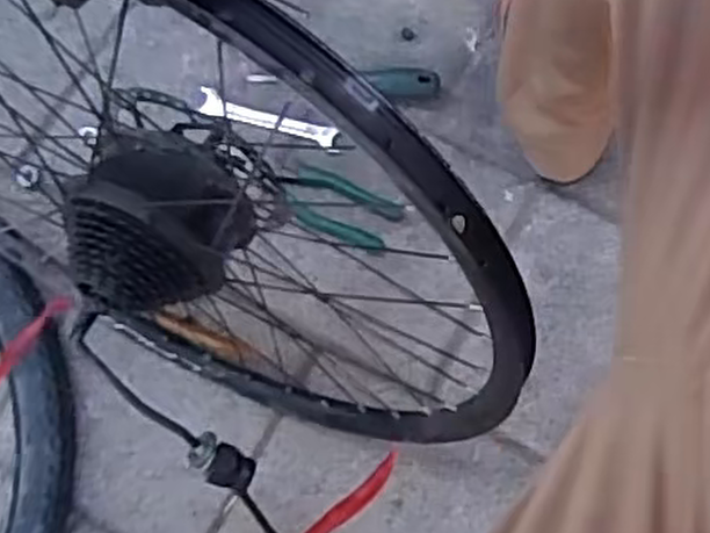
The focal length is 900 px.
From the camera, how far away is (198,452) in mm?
577

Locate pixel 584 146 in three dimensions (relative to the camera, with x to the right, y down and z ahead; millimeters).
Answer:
(216, -112, 824)

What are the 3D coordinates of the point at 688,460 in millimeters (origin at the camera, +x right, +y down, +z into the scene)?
(158, 91, 416)

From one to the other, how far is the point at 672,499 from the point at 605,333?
0.473m

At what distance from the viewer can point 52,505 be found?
2.774 feet

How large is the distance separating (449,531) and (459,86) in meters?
0.453

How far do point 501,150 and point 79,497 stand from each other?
0.537m

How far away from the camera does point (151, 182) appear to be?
0.597 meters

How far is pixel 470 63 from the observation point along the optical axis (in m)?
0.954

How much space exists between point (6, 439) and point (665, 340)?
2.302 feet

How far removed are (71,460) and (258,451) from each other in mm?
179

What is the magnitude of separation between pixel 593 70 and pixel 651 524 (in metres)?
0.429

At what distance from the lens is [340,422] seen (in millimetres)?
822

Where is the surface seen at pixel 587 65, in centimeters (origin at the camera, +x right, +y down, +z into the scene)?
(19.3, -16.6, 72.4)

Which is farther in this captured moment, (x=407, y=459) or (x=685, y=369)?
(x=407, y=459)

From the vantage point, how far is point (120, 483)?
0.893 metres

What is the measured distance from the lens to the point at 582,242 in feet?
2.906

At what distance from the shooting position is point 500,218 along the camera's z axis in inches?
35.59

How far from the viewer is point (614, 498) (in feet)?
1.373
